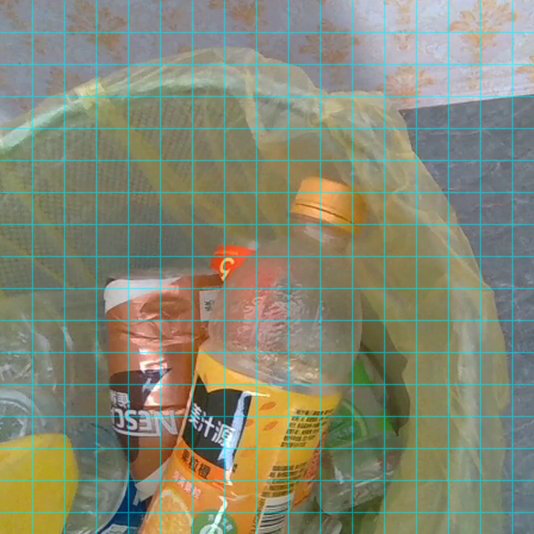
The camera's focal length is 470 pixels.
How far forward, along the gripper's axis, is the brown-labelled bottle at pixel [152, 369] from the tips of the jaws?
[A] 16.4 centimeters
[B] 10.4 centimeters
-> [B] 10.4 centimeters
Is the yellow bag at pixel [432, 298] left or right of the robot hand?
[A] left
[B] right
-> [B] right
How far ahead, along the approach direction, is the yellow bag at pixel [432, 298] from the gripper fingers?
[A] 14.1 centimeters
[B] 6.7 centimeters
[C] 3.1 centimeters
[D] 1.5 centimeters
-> [B] 6.7 centimeters
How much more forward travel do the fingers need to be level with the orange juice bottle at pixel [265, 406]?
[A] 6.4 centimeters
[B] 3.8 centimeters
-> [A] 6.4 centimeters
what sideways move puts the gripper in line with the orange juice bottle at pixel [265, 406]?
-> Left 1.5 centimeters.
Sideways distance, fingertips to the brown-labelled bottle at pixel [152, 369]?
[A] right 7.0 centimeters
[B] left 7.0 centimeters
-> [B] left 7.0 centimeters
